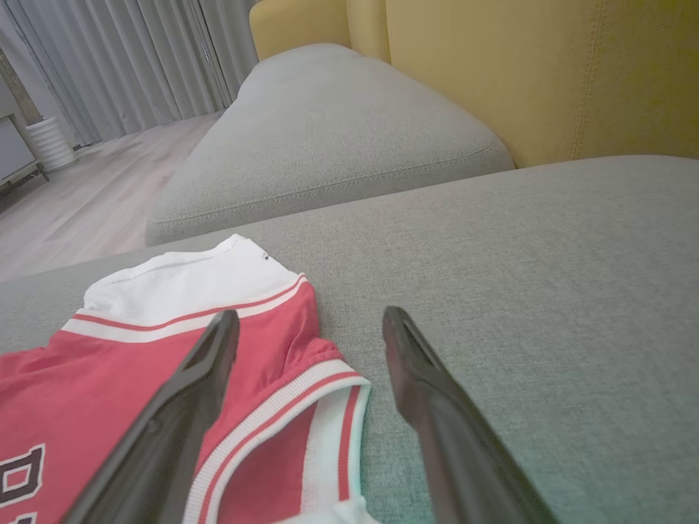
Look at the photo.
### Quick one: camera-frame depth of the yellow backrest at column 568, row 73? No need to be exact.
around 45 cm

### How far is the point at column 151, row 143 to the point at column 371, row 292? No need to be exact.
around 305 cm

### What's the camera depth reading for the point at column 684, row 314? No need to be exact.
around 17 cm

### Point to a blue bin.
I can't see the blue bin here.

